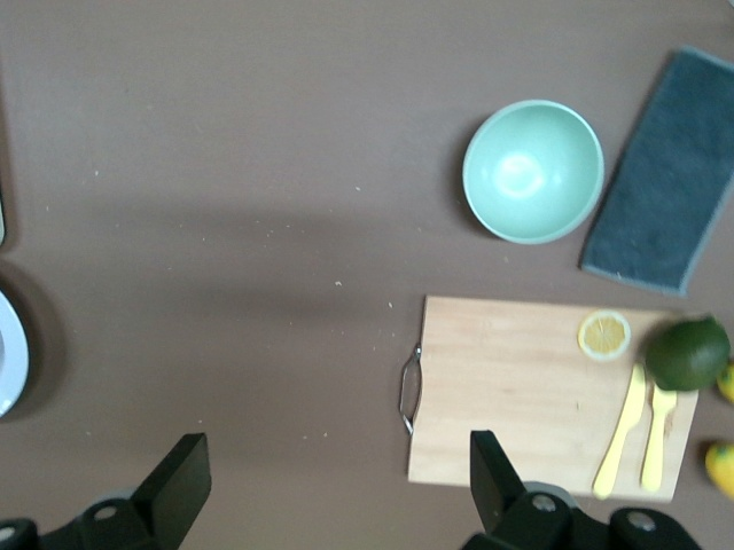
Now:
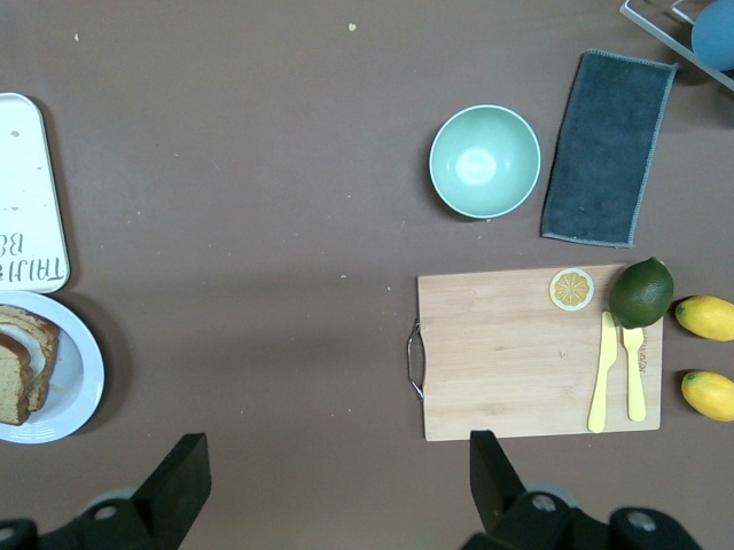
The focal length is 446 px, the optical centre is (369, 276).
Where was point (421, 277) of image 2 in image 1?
[430, 298]
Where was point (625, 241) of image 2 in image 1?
[676, 287]
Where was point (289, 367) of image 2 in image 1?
[261, 379]
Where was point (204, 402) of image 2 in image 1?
[157, 405]
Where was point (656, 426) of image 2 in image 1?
[668, 499]
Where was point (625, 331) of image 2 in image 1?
[657, 391]
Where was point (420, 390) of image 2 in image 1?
[410, 423]
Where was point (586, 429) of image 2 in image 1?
[590, 490]
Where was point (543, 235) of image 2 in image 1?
[581, 267]
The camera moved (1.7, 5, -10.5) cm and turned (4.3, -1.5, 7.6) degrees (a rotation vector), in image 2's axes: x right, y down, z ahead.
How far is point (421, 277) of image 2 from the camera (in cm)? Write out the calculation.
Match in image 1: (430, 298)
Lens distortion: small
With the camera's turn undone = (430, 298) rotated by (-4.3, 1.5, -7.6) degrees = (447, 323)
Disparity in y = 323 - 277 = 46 px
Pixels from centre = 323 - 276 = 47 px
Depth = (focal length × move down - pixels from centre × move ahead) / disparity = (446 × 5 - 47 × (-10.5)) / 46 = (2230 - (-493.5)) / 46 = 2723.5 / 46 = 59.2 cm
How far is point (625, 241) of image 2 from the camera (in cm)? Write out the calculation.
Match in image 1: (676, 287)
Lens distortion: small
With the camera's turn undone = (676, 287) rotated by (-4.3, 1.5, -7.6) degrees = (695, 279)
Disparity in x = 695 - 625 = 70 px
Pixels from centre = 695 - 369 = 326 px
Depth = (focal length × move right - pixels from centre × move ahead) / disparity = (446 × 1.7 - 326 × (-10.5)) / 70 = (758.2 - (-3423)) / 70 = 4181.2 / 70 = 59.7 cm
